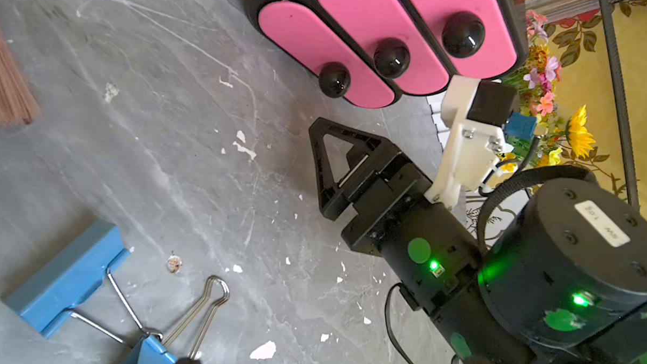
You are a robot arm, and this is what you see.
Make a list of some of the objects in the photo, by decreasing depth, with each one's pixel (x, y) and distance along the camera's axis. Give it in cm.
yellow flower: [579, 139]; 53.0 cm
blue binder clip: [52, 296]; 16.6 cm

